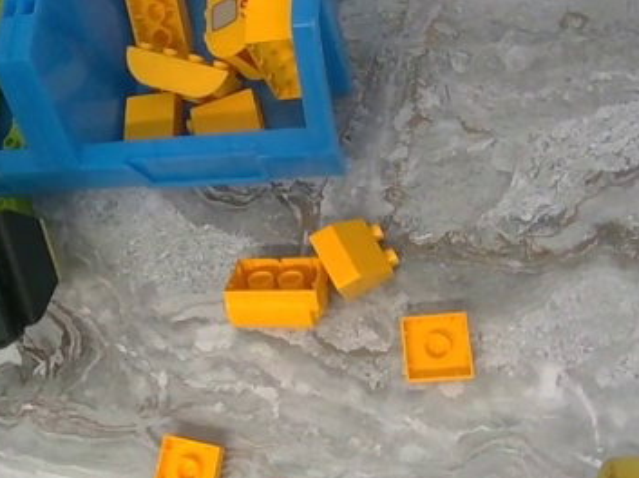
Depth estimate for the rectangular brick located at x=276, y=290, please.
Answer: I'd say 350 millimeters.
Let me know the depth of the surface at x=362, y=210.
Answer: Maybe 391 millimeters.
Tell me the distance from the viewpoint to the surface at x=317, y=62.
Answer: 313 millimeters, roughly.
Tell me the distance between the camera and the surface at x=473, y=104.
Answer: Estimated at 397 millimeters.
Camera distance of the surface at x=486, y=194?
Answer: Around 381 millimeters.
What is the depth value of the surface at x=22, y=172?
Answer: The surface at x=22, y=172 sits about 379 millimeters away.
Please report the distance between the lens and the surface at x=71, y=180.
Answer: Roughly 385 millimeters.
